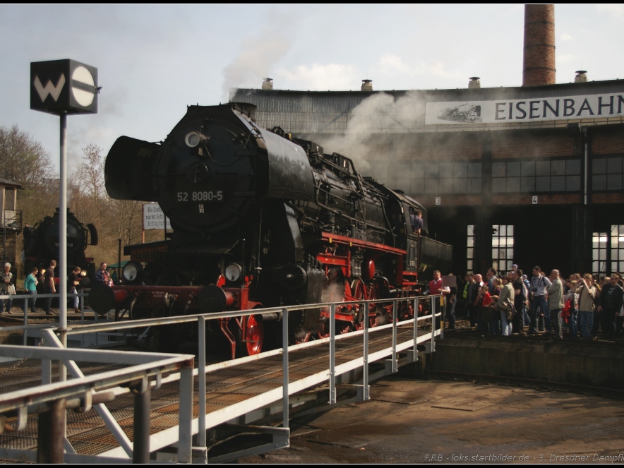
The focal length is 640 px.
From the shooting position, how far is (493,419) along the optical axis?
1051 cm

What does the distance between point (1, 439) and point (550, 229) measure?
1127 inches

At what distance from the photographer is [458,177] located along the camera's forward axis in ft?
87.4

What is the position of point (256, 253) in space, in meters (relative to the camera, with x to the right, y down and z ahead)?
(-0.81, 0.29, 9.35)

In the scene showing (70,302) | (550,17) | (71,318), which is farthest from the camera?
(550,17)

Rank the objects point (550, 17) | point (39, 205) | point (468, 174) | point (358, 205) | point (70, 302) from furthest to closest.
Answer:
point (39, 205) > point (550, 17) > point (468, 174) > point (70, 302) > point (358, 205)

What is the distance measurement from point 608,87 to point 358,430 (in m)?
22.4

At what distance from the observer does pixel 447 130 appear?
1100 inches

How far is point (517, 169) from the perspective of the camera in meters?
26.0

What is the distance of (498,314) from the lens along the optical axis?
15000mm

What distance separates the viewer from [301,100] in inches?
1173

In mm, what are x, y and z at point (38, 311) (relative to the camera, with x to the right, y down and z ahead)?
(-8011, 2274, 18697)

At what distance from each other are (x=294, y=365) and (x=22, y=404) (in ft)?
19.6

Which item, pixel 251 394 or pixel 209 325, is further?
pixel 209 325

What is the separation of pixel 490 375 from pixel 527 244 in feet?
56.9

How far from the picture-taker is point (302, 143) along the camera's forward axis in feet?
38.7

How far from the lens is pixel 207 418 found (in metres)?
5.29

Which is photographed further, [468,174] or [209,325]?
[468,174]

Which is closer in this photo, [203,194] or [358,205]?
[203,194]

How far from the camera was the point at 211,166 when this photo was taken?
9.58 meters

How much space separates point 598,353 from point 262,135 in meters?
8.41

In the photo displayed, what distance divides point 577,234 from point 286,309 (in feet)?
68.7

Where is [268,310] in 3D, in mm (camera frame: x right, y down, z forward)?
(-410, 727, 6016)
